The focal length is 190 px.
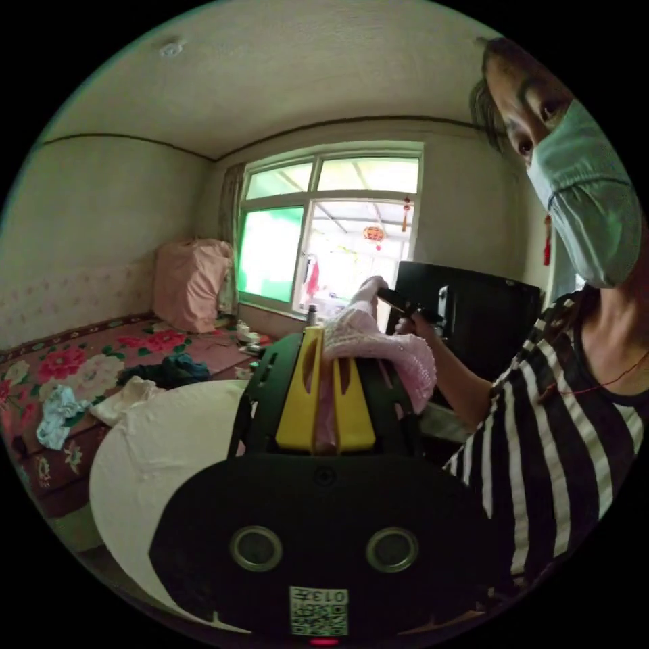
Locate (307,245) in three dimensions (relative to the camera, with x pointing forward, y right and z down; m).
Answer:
(2.066, -0.226, -0.983)

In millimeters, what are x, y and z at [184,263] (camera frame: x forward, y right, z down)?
(1763, -1662, -777)

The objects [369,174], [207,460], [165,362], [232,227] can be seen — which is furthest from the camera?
[232,227]

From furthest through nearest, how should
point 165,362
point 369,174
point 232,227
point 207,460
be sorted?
1. point 232,227
2. point 369,174
3. point 165,362
4. point 207,460

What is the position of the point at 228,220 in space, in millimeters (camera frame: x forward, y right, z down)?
(2061, -1292, -1458)

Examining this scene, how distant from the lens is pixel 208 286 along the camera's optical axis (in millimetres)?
2020

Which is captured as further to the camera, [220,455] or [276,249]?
[276,249]

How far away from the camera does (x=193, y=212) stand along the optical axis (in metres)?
2.17

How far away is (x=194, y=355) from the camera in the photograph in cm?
138.0

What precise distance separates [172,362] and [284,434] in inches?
51.37

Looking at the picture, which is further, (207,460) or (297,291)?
(297,291)

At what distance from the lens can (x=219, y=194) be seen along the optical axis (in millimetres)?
2011

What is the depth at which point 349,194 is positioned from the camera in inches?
64.13

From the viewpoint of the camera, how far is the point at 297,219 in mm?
2047

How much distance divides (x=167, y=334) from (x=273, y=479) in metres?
2.29

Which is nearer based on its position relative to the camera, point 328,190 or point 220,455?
point 220,455

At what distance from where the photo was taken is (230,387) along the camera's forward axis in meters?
0.99

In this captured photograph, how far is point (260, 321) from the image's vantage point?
7.857 feet

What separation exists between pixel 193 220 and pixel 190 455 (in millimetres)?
3208

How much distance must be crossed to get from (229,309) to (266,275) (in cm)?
67.4

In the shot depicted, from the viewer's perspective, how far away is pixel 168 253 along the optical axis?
1.78m

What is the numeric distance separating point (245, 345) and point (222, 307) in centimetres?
84.0

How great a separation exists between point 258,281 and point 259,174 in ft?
5.06
